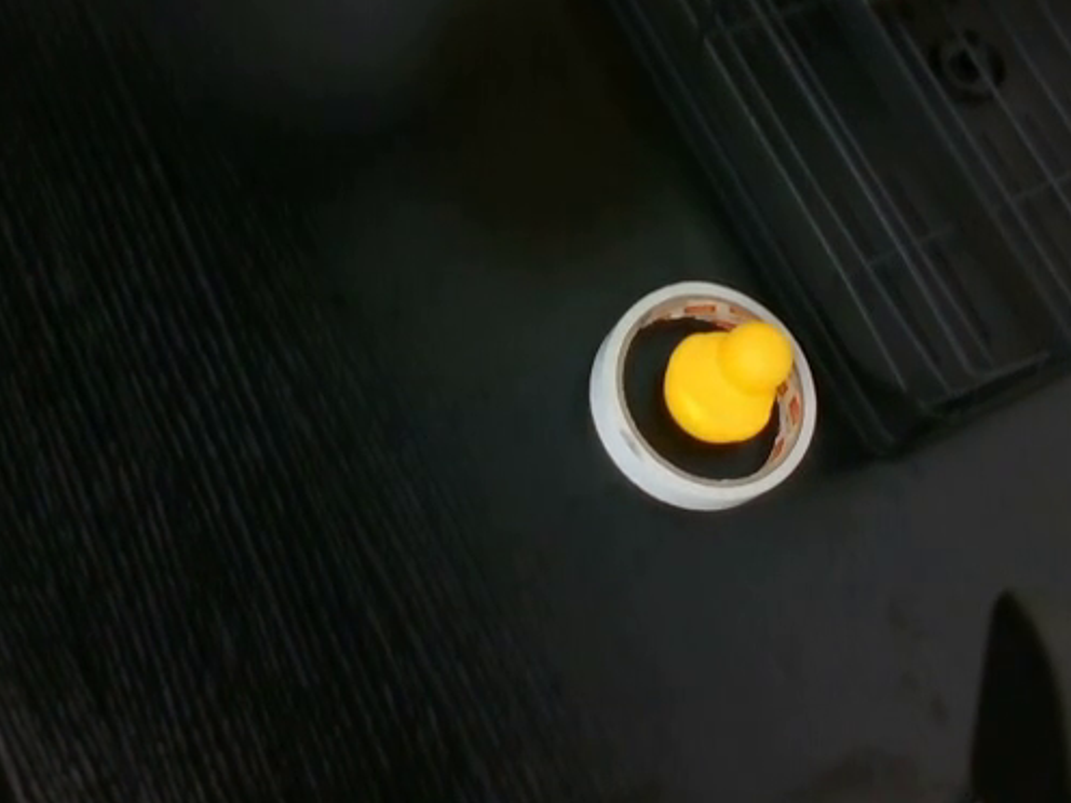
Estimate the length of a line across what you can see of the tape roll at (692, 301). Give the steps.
Real size ≈ 9.0 cm
Edge pixels: (622, 319), (783, 479)
Apparent size = √((783 − 622)² + (479 − 319)²) = 227 px
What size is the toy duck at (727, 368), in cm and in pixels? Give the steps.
Real size ≈ 5.0 cm
Edge pixels: (697, 436), (749, 322)
Apparent size = √((749 − 697)² + (436 − 322)²) = 125 px
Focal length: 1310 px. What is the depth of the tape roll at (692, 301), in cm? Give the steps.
Distance = focal length × real size ÷ apparent size = 1310 × 9.0 ÷ 227 = 51.9 cm
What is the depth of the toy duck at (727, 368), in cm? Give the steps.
Distance = focal length × real size ÷ apparent size = 1310 × 5.0 ÷ 125 = 52.4 cm
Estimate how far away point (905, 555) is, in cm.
54.4
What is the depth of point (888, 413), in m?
0.545
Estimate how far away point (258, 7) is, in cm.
54.3
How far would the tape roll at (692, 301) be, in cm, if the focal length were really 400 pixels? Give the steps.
Distance = focal length × real size ÷ apparent size = 400 × 9.0 ÷ 227 = 15.9 cm
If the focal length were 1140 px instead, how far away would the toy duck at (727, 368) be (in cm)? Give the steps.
Distance = focal length × real size ÷ apparent size = 1140 × 5.0 ÷ 125 = 45.6 cm
